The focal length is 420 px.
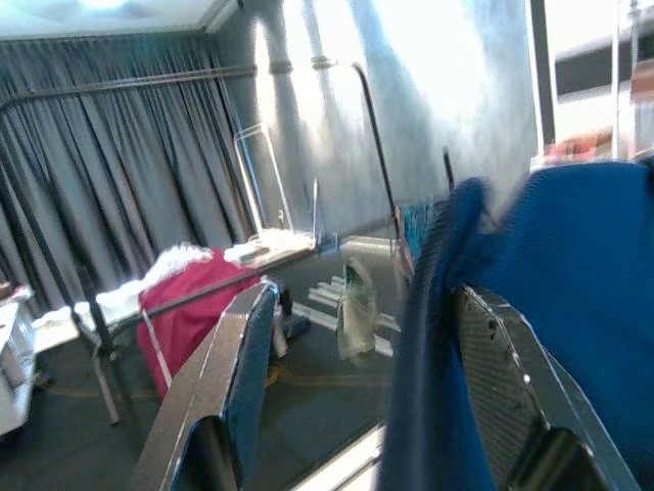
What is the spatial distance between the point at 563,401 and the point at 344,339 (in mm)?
910

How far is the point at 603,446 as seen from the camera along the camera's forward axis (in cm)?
6.2

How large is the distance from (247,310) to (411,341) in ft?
0.127

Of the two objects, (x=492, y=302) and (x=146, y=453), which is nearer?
(x=146, y=453)

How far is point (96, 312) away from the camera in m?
0.900

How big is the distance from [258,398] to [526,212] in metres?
0.081

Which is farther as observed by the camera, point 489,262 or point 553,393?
point 489,262

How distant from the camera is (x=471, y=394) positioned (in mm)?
88

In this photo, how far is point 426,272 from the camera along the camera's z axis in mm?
100

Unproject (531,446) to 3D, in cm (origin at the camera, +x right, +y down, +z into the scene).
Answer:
(3.3, 3.3, 6.8)

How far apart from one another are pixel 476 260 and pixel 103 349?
93.7cm

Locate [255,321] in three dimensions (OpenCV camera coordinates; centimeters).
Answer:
(-1.5, 1.6, 8.4)

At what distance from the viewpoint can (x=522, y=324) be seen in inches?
3.11

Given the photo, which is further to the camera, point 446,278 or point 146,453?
point 446,278

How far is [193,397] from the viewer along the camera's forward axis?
0.070 m

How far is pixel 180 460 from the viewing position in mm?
62

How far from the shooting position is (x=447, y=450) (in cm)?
9.3

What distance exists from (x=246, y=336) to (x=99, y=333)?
92.8 centimetres

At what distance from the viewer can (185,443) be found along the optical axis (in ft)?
0.210

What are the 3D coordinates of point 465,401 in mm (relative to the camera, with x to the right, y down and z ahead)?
(31, 37, 96)
